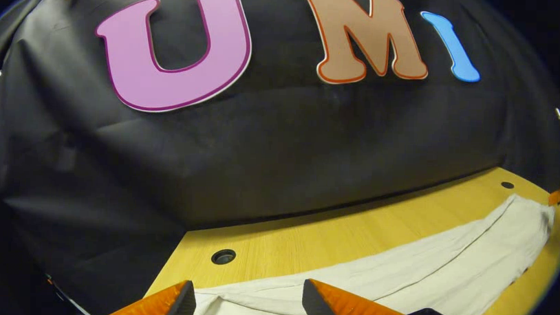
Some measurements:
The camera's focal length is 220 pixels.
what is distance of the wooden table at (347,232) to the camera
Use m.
0.413 m

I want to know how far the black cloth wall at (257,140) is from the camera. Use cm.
39.3 cm

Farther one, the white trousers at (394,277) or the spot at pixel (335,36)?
The spot at pixel (335,36)

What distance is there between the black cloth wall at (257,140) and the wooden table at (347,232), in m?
0.274 m

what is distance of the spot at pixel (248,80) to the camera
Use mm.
349 mm

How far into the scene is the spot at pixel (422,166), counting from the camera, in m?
0.474 m

